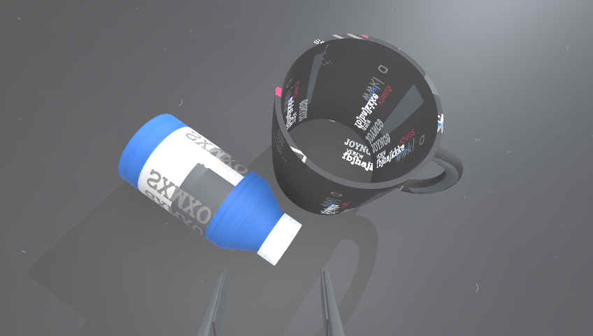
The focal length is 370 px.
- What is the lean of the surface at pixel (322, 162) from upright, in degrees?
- ~90°
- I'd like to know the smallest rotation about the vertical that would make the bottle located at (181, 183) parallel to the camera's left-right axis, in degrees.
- ~34°
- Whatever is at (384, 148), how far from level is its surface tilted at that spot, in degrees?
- ~84°
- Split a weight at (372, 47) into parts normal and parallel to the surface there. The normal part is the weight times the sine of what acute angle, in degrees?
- ~1°
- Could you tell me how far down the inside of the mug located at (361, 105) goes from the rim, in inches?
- ~3 inches
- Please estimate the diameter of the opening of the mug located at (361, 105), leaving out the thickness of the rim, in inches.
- ~3 inches
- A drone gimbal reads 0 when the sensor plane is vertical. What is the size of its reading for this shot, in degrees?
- ~69°
